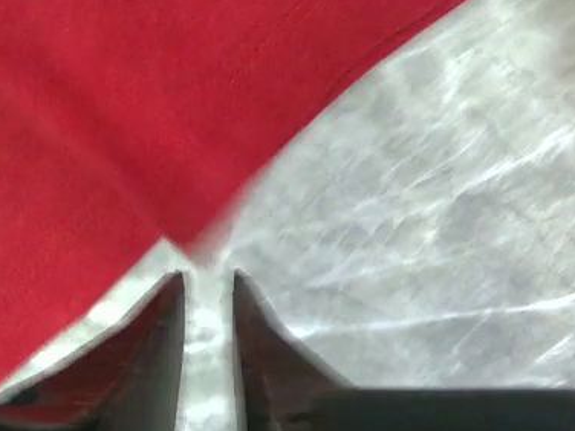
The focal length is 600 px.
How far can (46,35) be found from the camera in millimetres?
137

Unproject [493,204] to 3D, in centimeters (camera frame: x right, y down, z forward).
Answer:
(6.2, -0.4, 19.0)

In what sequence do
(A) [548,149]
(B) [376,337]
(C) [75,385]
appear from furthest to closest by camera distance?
1. (B) [376,337]
2. (A) [548,149]
3. (C) [75,385]

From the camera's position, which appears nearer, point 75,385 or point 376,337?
point 75,385

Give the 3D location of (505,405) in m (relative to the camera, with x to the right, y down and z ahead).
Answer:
(0.012, 0.011, 0.035)

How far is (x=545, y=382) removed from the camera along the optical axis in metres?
0.242

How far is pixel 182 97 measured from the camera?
0.498 ft

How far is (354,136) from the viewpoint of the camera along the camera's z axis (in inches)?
6.64

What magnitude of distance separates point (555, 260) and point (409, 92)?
8.6cm

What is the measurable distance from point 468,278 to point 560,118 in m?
0.058

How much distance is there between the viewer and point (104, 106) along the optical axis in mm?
149

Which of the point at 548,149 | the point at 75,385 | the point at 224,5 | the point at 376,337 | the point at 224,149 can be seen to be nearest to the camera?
the point at 75,385

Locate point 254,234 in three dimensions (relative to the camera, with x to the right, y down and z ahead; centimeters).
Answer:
(-1.0, 0.6, 17.9)

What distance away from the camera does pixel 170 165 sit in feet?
0.529

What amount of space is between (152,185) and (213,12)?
4.9cm

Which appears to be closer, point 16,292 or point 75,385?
point 75,385

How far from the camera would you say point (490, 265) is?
20.4 centimetres

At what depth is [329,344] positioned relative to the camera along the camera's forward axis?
0.686 ft

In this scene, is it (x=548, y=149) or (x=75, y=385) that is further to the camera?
(x=548, y=149)

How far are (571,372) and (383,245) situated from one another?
10.7 centimetres

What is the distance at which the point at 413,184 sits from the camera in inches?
7.12

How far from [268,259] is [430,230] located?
51 millimetres

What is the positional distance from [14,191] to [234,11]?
75mm
